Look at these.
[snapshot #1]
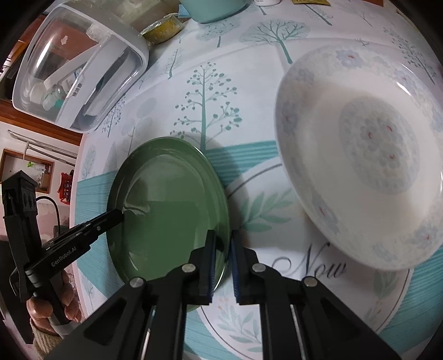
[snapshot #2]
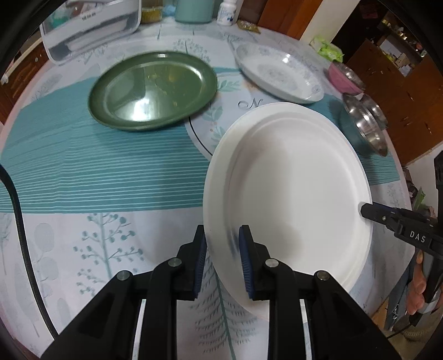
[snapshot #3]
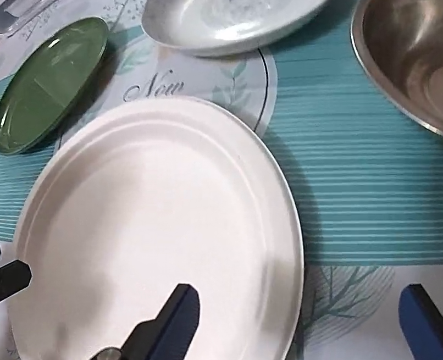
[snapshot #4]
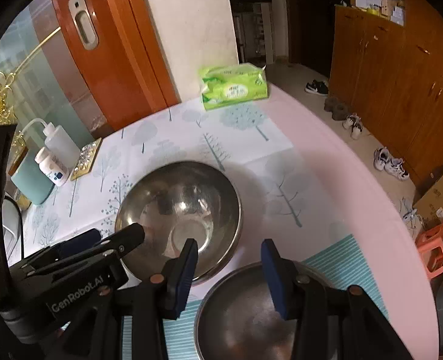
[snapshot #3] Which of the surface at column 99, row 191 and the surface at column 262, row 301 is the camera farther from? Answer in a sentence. My answer is the surface at column 99, row 191.
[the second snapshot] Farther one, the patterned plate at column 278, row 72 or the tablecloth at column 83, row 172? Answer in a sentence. The patterned plate, it's more distant.
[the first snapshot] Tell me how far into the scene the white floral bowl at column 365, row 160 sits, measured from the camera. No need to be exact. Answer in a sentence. It's roughly 9 centimeters from the lens.
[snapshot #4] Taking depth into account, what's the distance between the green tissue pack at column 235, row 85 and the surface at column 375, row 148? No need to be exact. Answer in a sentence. The distance is about 146 centimeters.
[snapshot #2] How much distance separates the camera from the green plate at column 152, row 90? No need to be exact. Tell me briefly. Somewhere near 19 centimeters.
